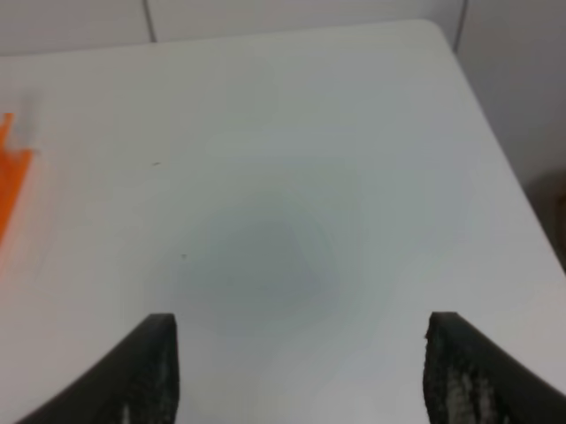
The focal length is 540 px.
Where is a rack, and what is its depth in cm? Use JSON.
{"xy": [11, 190], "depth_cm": 51.3}
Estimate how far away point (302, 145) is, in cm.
54.9
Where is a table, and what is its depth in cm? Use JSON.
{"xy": [292, 132], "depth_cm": 56.4}
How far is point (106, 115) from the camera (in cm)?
59.7
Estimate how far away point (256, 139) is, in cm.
55.9
